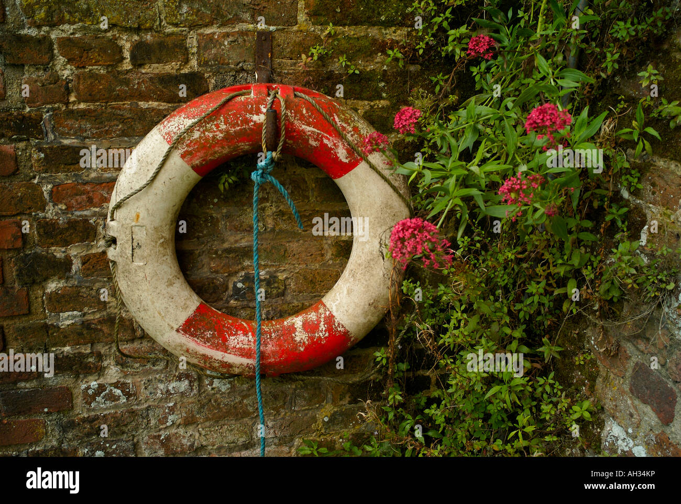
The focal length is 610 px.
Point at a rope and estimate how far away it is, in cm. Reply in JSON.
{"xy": [264, 179], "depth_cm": 122.0}
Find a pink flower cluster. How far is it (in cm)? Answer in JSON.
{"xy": [419, 244], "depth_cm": 110.9}
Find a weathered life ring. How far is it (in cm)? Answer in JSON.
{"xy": [174, 186], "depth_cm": 124.6}
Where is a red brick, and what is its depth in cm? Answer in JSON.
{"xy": [138, 86], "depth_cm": 129.3}
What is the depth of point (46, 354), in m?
1.333
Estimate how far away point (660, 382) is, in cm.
109.4
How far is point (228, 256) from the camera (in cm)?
137.9
